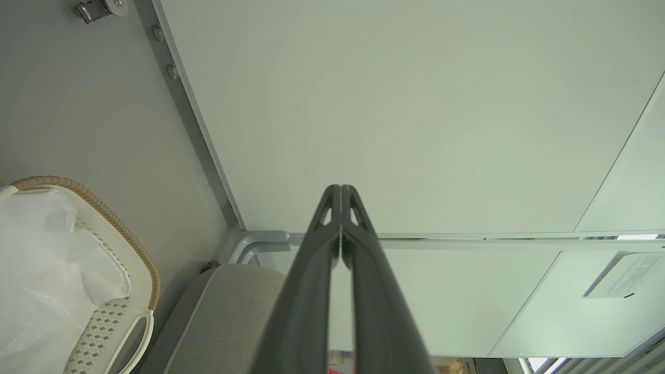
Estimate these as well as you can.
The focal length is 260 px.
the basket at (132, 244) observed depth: 39.2 centimetres.
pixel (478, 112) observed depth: 59.4 centimetres.
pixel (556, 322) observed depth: 110.5 centimetres.
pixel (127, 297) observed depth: 42.0 centimetres.
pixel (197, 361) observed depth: 49.3 centimetres.
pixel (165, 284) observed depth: 63.4 centimetres.
